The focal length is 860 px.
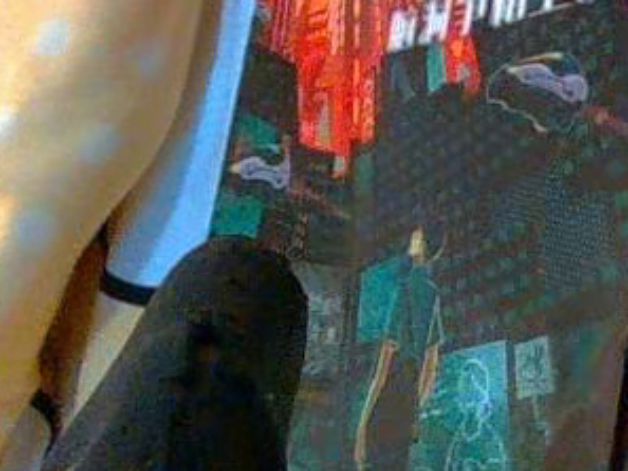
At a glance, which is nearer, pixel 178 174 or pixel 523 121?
pixel 523 121

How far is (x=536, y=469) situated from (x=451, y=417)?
0.82 inches

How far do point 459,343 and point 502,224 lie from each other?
2.0 cm

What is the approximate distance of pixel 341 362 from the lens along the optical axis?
16.5cm

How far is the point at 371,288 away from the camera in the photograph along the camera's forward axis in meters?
0.160

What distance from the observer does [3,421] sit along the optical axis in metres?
0.268

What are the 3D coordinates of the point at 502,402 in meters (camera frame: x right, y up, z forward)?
(0.027, -0.024, 0.122)

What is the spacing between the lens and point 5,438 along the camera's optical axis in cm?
27.2

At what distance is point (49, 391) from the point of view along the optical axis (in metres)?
0.286

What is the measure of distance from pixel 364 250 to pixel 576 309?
0.190 ft

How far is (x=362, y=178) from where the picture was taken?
0.168m

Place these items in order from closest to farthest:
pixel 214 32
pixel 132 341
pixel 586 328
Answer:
1. pixel 132 341
2. pixel 586 328
3. pixel 214 32

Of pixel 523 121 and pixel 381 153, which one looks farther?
pixel 381 153

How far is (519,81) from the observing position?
128 mm

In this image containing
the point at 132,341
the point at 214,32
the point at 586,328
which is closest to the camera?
the point at 132,341

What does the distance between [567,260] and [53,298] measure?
17.8cm

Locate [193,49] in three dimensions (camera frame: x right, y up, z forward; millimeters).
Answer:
(-35, 56, 263)

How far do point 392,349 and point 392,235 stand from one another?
21 millimetres

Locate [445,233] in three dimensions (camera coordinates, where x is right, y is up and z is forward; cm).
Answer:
(2.2, 0.0, 14.1)

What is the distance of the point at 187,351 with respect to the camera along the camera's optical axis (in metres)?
0.075

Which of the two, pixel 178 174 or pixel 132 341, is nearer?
pixel 132 341

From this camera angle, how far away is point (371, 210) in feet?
0.538

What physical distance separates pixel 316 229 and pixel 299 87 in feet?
0.115
